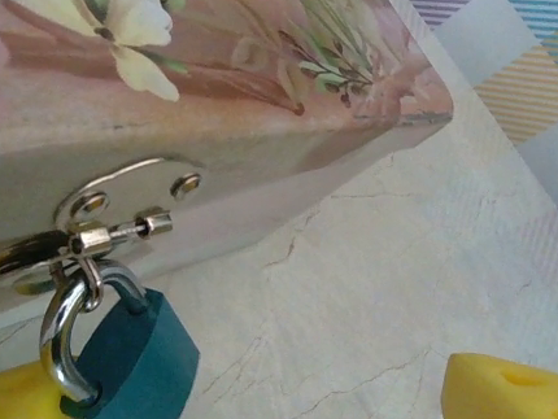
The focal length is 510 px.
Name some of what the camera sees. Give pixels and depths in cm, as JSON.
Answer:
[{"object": "pink tin", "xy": [113, 33], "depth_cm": 6.3}, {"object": "padlock", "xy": [133, 376], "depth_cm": 7.7}, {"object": "marble-look table", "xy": [373, 305], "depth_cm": 22.6}, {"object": "hasp", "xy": [97, 215], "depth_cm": 7.1}]

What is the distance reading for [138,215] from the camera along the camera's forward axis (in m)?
0.080

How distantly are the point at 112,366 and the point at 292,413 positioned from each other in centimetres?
9.9

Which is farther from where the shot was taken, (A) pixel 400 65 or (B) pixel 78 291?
(A) pixel 400 65

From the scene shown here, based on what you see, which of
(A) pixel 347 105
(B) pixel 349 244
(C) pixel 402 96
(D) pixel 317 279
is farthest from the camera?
(B) pixel 349 244

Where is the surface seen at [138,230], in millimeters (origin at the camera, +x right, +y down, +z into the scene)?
(-23, 3, 81)

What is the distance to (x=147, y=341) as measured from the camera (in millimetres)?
80

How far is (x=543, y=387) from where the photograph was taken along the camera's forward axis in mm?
78

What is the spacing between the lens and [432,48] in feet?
1.753

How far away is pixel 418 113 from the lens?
0.129 m

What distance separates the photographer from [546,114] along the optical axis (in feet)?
1.953

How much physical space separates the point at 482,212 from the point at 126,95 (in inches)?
14.43

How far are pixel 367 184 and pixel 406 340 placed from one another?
0.087m

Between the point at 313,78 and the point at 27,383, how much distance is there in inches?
2.81

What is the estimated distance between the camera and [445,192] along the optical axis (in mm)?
354

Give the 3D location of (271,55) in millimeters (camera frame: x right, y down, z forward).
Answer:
(-1, -27, 90)

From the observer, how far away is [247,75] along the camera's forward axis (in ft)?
0.265

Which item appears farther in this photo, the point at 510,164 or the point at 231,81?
the point at 510,164
